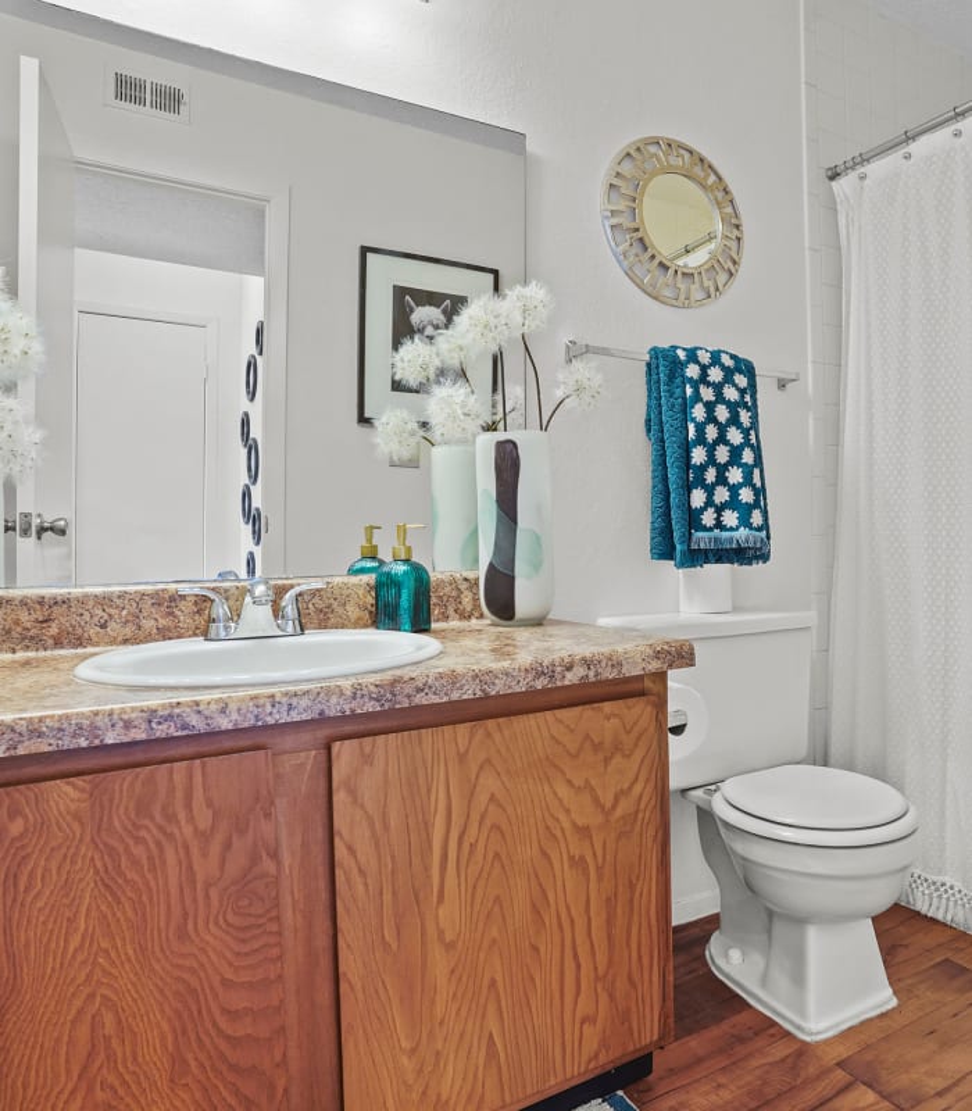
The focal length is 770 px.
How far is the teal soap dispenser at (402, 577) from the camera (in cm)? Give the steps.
Edge pixels: (403, 523), (402, 631)
True size: about 19.6 cm
Apparent size = sqrt((403 - 402)^2 + (631 - 523)^2) = 108 px
Depth = focal length * true size / apparent size = 770 * 19.6 / 108 = 139.7 cm
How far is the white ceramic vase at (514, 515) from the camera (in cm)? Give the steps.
Edge pixels: (511, 431), (517, 624)
True size: about 35.9 cm
Apparent size = sqrt((517 - 511)^2 + (624 - 431)^2) = 193 px
Depth = focal length * true size / apparent size = 770 * 35.9 / 193 = 143.2 cm
